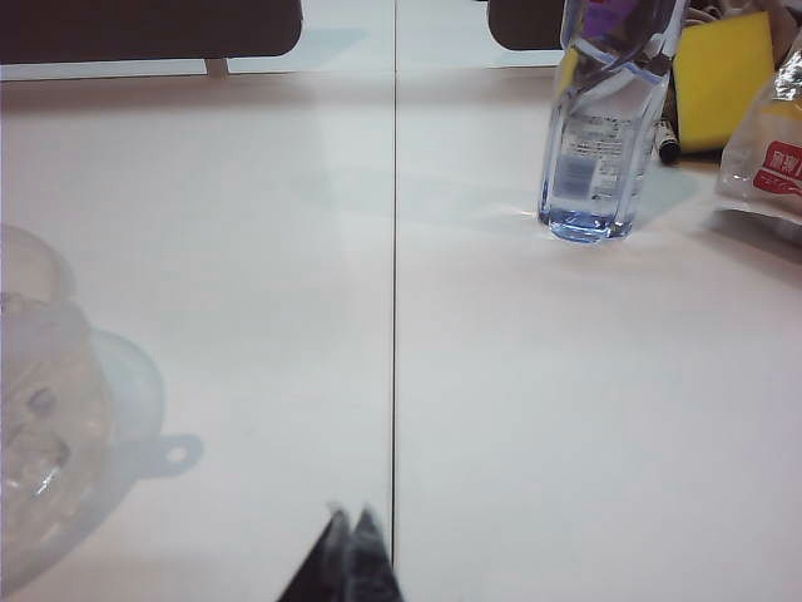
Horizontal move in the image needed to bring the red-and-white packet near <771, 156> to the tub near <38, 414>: left.
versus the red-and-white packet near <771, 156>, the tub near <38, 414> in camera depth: closer
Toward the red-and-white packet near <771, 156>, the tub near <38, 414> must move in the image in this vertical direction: up.
